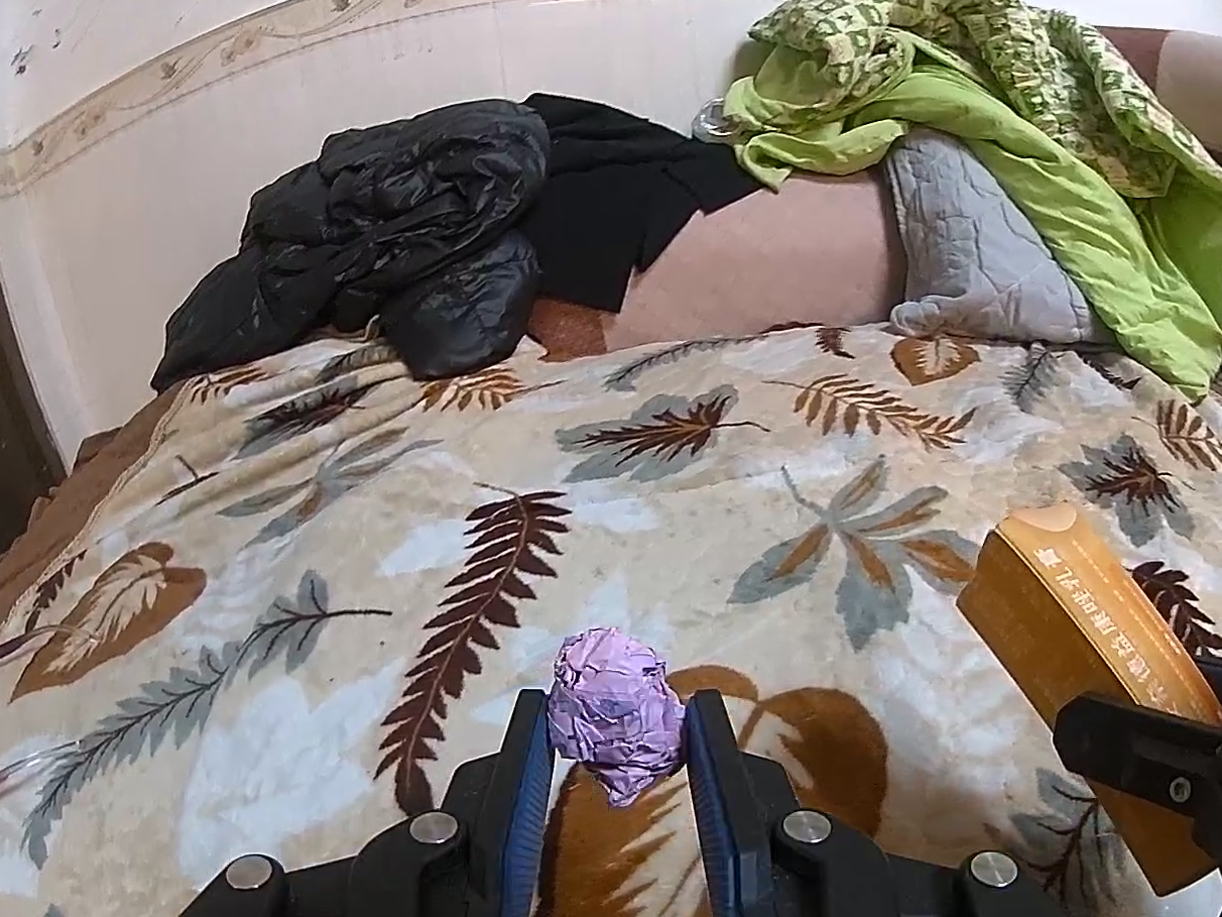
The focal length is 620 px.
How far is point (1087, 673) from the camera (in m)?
0.110
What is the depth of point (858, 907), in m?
0.062
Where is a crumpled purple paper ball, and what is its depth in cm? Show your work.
Position in the image: (615, 726)
Edges: (557, 654), (676, 771)
Size in the image = sqrt((676 - 557)^2 + (771 - 654)^2) = 167 px
Real size ≈ 3.1 cm
Depth = focal length * real size / size in the image = 620 * 3.1 / 167 = 11.5 cm
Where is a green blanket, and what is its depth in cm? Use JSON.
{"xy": [1027, 98], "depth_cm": 54.1}
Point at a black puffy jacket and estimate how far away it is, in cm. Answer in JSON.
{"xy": [383, 240], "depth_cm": 55.5}
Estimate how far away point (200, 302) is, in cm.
61.3
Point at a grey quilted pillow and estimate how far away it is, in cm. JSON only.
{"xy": [976, 248], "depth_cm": 55.6}
